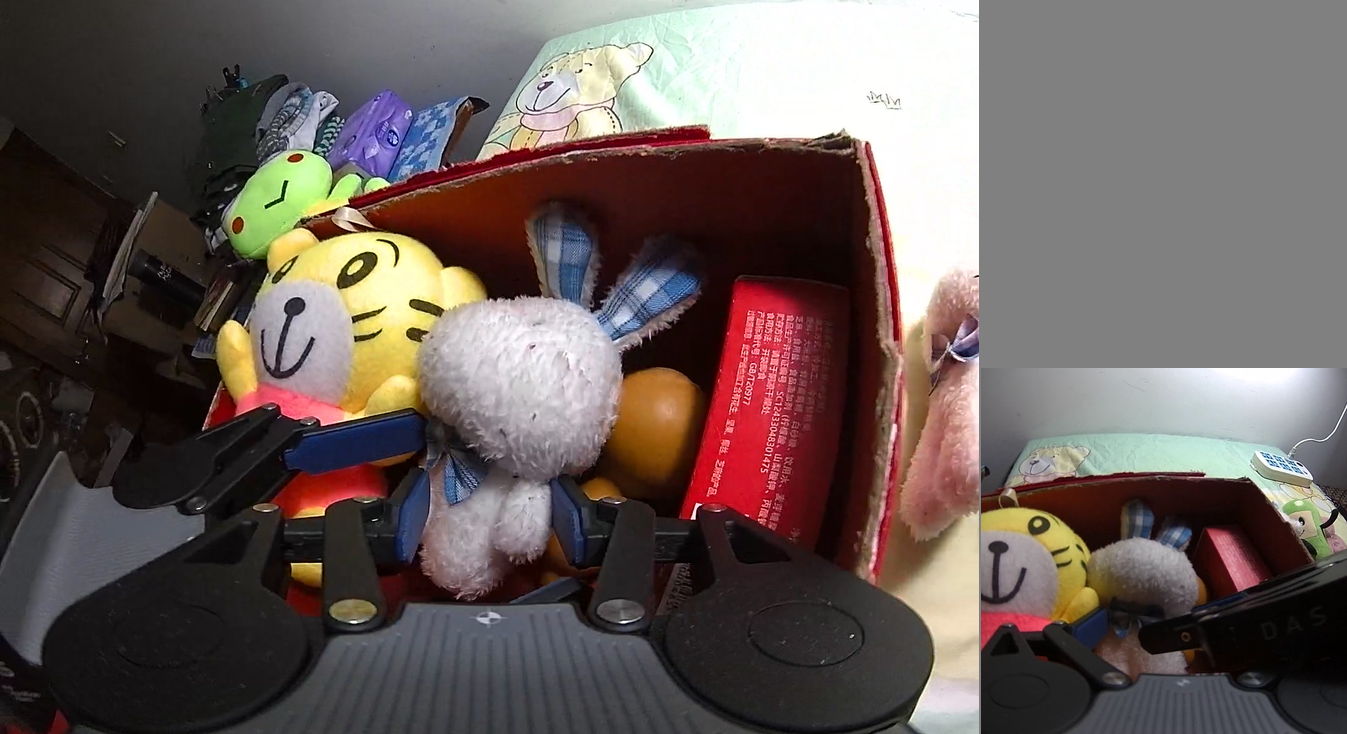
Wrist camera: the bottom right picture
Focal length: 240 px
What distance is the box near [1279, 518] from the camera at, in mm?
191 mm
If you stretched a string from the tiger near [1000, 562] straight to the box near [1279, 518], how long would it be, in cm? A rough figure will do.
21 cm
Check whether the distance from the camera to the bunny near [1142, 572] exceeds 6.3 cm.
Yes
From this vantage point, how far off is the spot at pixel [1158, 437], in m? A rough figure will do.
0.56 m
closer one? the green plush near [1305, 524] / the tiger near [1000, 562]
The tiger
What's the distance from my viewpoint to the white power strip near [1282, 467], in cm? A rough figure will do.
51 cm
